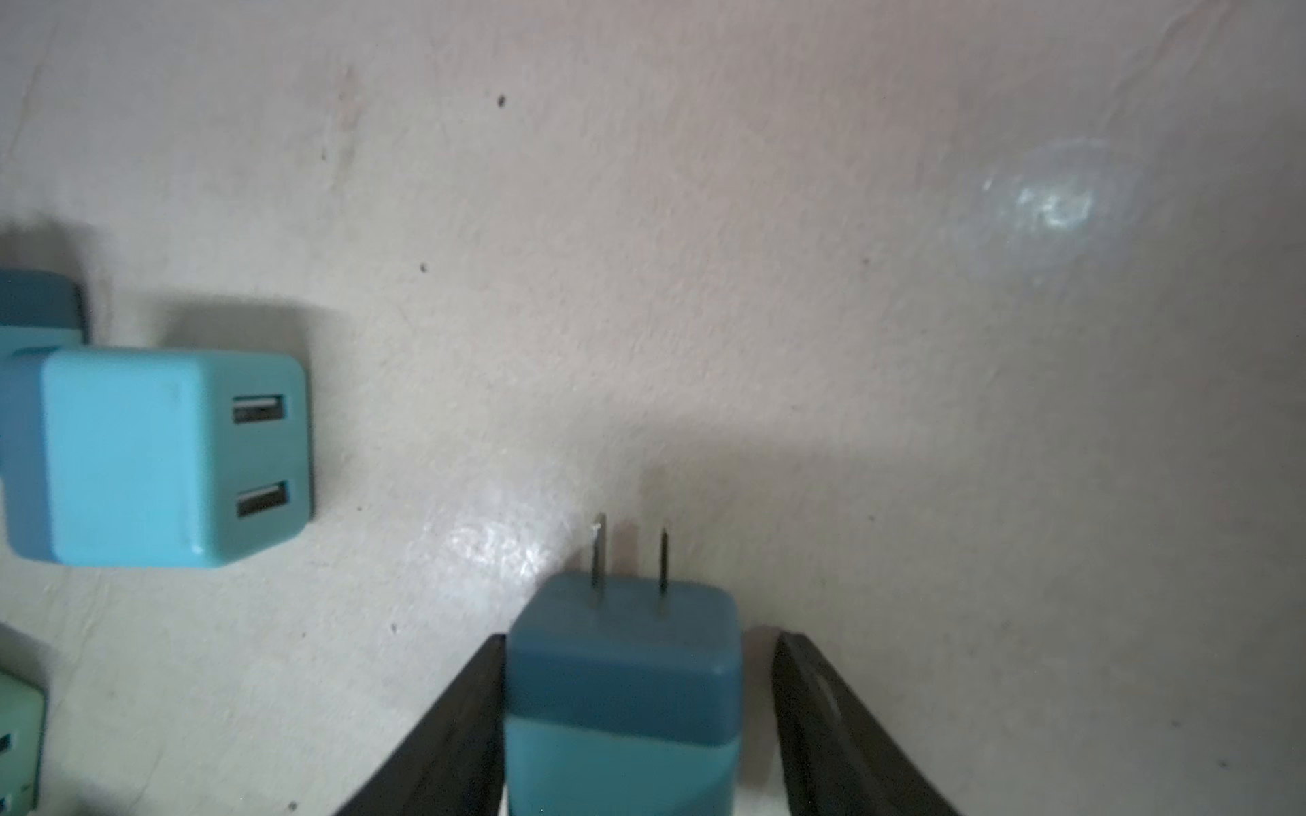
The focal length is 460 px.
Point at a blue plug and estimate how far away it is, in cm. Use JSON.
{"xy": [623, 672], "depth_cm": 7.6}
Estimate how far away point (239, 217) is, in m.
0.106
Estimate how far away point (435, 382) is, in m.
0.103
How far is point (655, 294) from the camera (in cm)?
9.6
